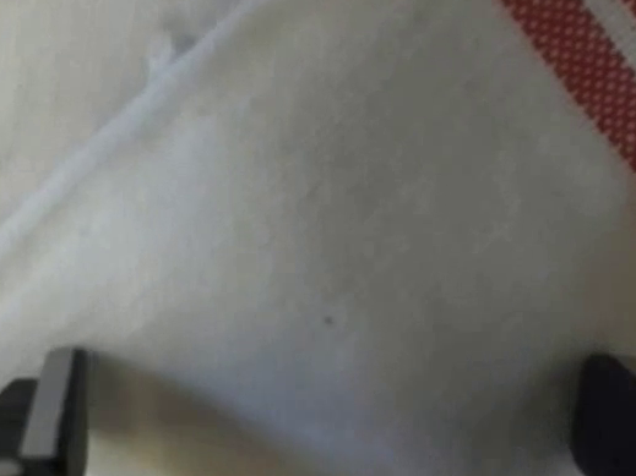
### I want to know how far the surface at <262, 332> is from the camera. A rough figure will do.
~16 cm

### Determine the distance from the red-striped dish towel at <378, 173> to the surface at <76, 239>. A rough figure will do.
~5 cm

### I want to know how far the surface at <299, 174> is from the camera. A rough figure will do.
~15 cm

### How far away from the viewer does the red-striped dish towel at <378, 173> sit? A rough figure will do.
~15 cm

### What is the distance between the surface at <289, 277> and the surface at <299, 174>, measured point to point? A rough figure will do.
~2 cm

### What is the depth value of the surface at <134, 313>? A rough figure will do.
~16 cm

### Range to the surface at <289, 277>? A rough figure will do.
~15 cm

